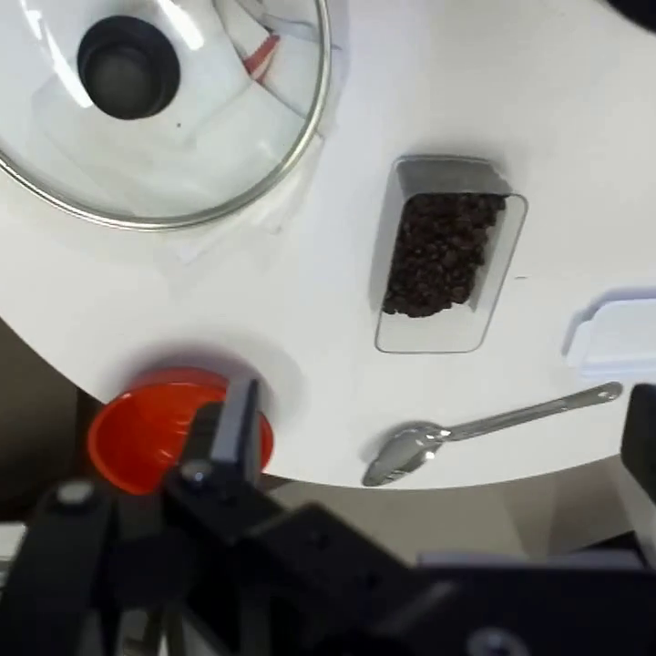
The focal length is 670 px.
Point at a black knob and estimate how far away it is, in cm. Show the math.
Location: (128, 65)
Edges: (85, 88), (172, 45)
Size in the image = sqrt((172 - 85)**2 + (88 - 45)**2) = 97 px
Physical size ~ 5.7 cm
Depth = focal length * physical size / size in the image = 670 * 5.7 / 97 = 39.4 cm
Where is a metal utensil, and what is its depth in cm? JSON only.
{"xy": [412, 443], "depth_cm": 71.9}
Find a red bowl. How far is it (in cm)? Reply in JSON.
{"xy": [137, 434], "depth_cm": 63.5}
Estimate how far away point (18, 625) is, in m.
0.08
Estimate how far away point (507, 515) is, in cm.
142.3
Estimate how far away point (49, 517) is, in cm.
10.0
